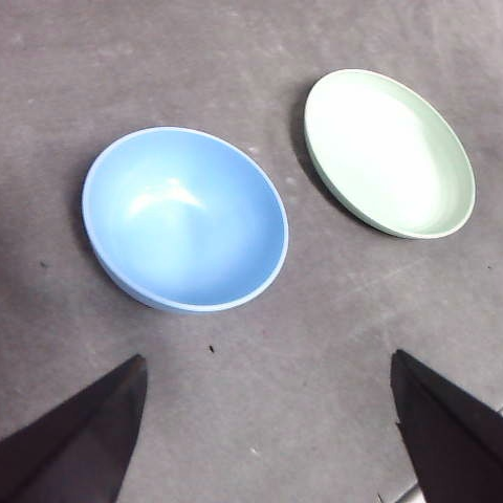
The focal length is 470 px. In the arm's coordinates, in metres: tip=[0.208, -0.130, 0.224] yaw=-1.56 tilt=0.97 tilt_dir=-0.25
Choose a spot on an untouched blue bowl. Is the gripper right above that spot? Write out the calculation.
Untouched blue bowl: at (186, 218)
Where the gripper would land: (150, 475)
Error right in the picture ≈ -0.001 m
Error up in the picture ≈ 0.176 m
Picture right, in the arm's axes = (cos(yaw), sin(yaw)) = (cos(-1.56), sin(-1.56)) = (0.011, -1.000)
Picture up, in the arm's axes = (-sin(yaw), cos(yaw)) = (1.000, 0.011)
Move = error right × picture right + error up × picture up = -0.001 × (0.011, -1.000) + 0.176 × (1.000, 0.011) = (0.176, 0.003) m
Goal = tip + move = (0.208, -0.130) + (0.176, 0.003) = (0.384, -0.127) m
Length of the move = √(0.176² + 0.003²) = 0.176 m
Lined up (within 0.02 m)? 0.176 ≥ 0.02, so no
